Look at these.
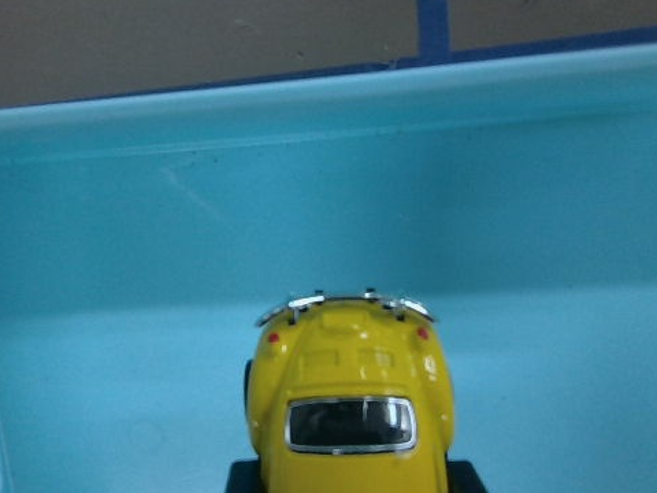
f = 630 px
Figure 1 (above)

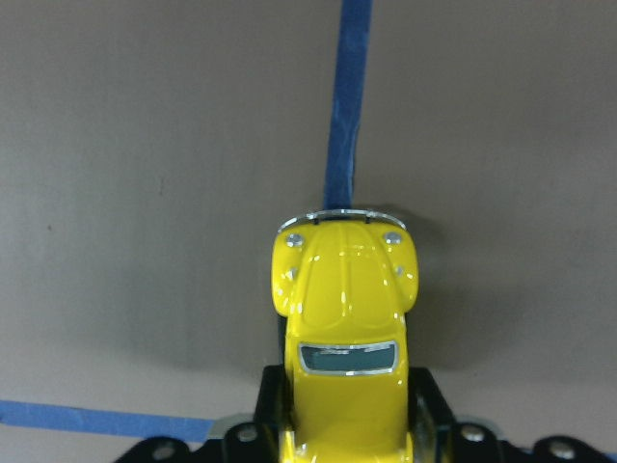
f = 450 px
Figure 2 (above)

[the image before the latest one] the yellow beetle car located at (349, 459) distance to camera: 0.128 metres.
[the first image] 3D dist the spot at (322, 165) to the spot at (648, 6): 0.117 metres.
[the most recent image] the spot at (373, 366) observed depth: 0.132 metres.
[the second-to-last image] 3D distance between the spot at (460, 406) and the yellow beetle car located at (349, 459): 0.116 metres.
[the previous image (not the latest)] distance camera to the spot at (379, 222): 0.222 metres.
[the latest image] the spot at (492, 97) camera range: 0.152 metres.
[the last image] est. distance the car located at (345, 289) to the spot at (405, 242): 0.026 metres.
